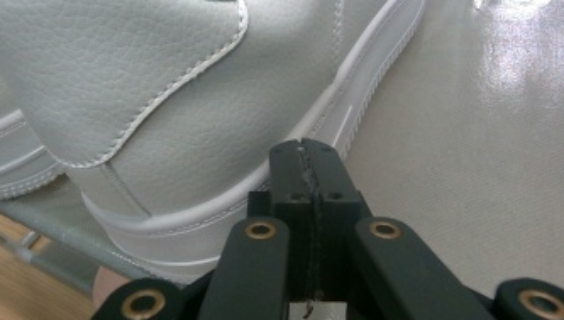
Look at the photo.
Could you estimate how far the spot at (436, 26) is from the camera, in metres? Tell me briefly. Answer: About 0.212m from the camera.
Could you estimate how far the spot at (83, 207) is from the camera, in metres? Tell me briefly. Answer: About 0.158m from the camera.
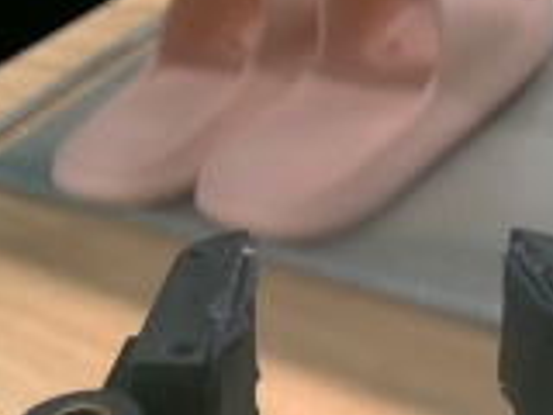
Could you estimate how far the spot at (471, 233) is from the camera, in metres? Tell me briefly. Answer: About 0.310m from the camera.
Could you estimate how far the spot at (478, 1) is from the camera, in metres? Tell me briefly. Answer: About 0.366m from the camera.
